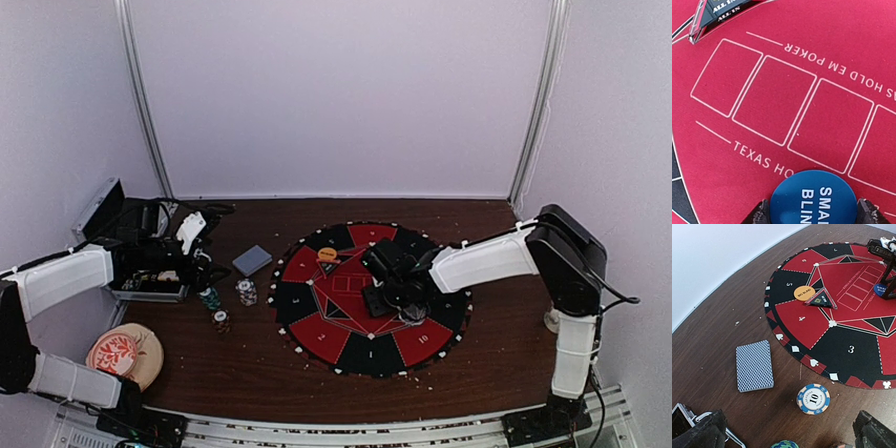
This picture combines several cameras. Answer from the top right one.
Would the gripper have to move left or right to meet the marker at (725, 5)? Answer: Should be left.
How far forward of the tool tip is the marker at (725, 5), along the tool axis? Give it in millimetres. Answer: It's 71 mm.
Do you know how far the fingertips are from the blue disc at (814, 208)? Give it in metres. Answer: 0.003 m away.
